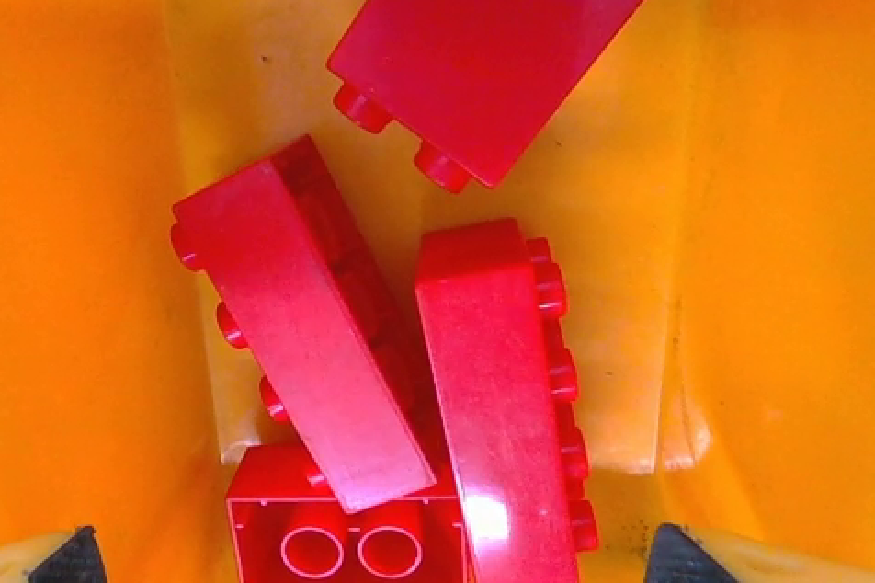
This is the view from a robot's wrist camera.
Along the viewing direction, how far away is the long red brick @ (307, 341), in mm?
122 millimetres.

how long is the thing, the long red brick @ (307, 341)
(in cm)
6.3 centimetres.

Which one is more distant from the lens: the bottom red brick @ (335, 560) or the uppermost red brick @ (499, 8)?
The bottom red brick.

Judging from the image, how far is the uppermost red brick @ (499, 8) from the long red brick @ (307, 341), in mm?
60 millimetres.

